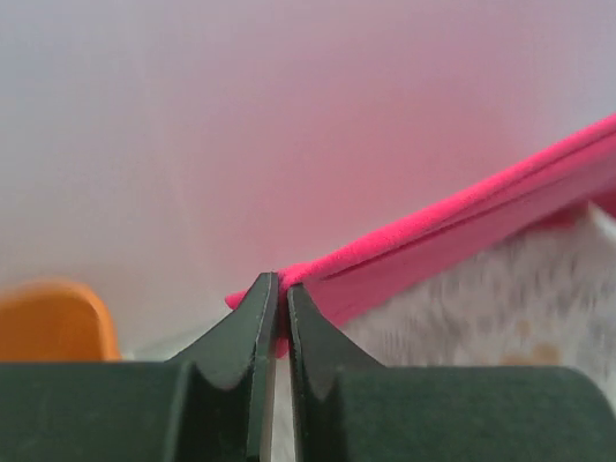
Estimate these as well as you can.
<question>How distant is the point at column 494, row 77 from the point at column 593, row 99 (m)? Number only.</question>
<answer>0.193</answer>
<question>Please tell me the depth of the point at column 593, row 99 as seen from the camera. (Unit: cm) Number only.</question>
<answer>60.0</answer>
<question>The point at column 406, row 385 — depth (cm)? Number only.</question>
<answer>3.3</answer>
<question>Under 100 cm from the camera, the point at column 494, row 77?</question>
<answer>yes</answer>
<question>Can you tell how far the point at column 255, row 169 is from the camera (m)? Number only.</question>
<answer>0.444</answer>
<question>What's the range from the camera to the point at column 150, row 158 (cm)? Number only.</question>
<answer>39.0</answer>
